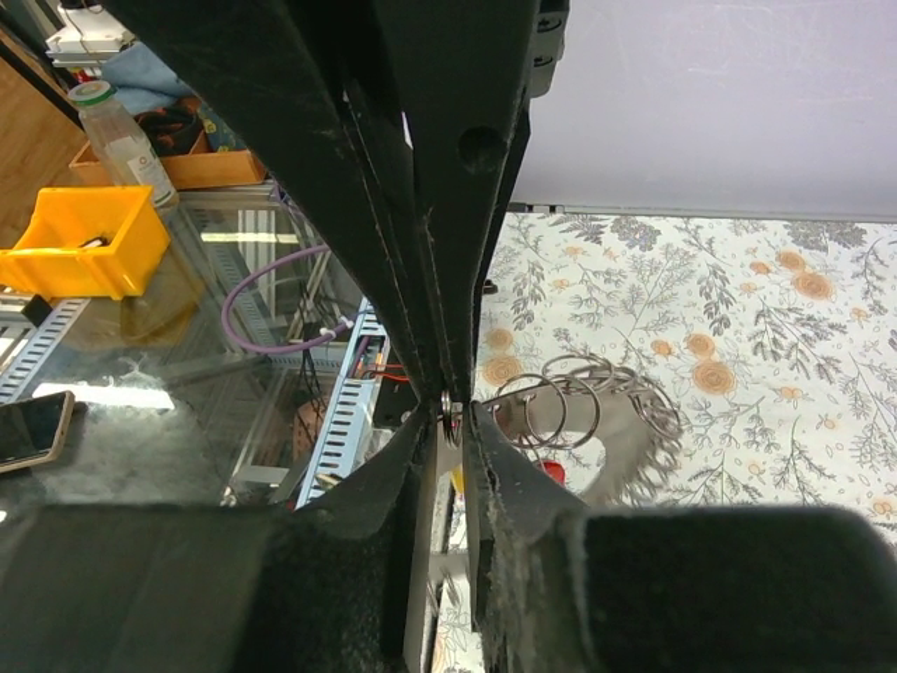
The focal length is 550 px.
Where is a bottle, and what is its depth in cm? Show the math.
Position in the image: (119, 143)
Edge pixels: (101, 163), (145, 133)
Size in pixels = sqrt((145 - 101)^2 + (163 - 133)^2) = 53 px
True size ≈ 6.7 cm
Depth = focal length * true size / size in pixels = 550 * 6.7 / 53 = 69.5 cm
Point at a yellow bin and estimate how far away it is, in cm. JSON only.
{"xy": [48, 262], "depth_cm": 60.2}
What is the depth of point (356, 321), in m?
0.601
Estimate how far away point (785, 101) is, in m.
0.621
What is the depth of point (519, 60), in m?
0.076
